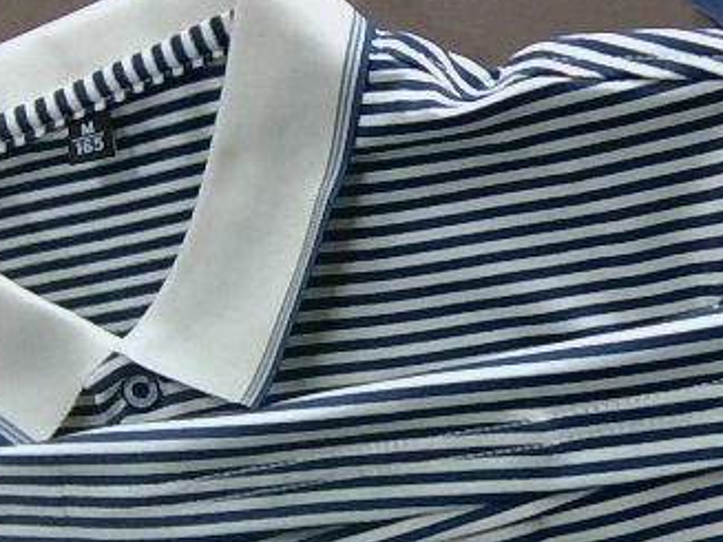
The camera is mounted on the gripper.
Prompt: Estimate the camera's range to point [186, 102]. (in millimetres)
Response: Maybe 300 millimetres.

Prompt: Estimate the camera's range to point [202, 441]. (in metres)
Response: 0.288 metres from the camera.

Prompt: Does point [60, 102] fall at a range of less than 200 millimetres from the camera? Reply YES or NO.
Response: NO

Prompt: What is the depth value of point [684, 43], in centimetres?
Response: Estimated at 25.4 centimetres.

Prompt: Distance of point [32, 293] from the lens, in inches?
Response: Around 12.3 inches.

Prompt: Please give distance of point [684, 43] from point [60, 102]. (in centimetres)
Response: Best guess: 17.8 centimetres.

